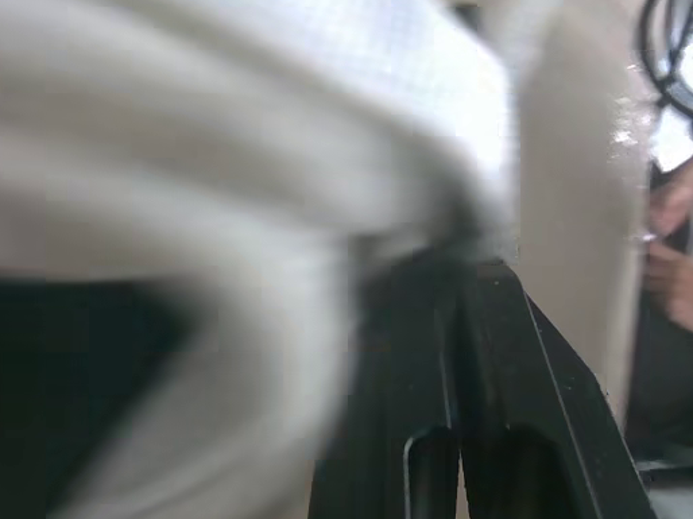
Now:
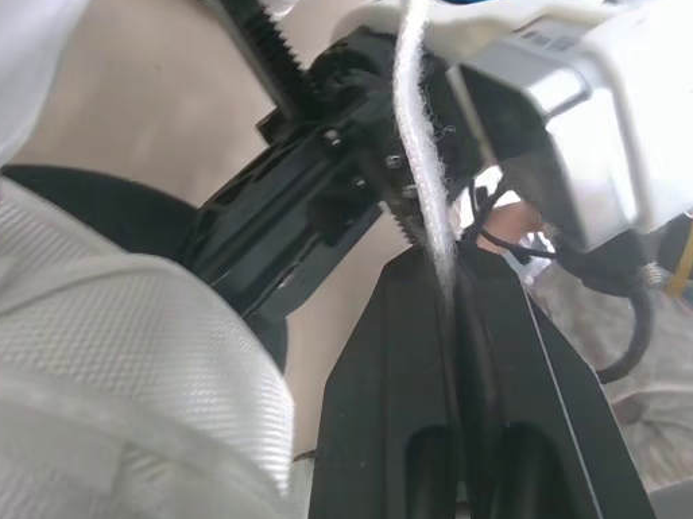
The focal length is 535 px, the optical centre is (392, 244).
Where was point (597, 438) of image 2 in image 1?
on the gripper
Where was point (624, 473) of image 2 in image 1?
on the gripper
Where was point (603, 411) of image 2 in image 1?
on the gripper
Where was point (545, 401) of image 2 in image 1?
on the gripper
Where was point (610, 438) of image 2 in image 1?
on the gripper
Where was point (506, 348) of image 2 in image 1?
on the gripper
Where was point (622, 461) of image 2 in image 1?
on the gripper
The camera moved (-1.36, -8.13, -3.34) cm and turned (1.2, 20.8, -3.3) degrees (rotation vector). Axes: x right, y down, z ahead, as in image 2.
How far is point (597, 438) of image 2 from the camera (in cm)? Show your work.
In image 1: it moves with the camera, so can't triangulate
Estimated depth ≈ 5.8 cm
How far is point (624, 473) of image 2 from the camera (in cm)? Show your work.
In image 1: it moves with the camera, so can't triangulate
Estimated depth ≈ 5.5 cm
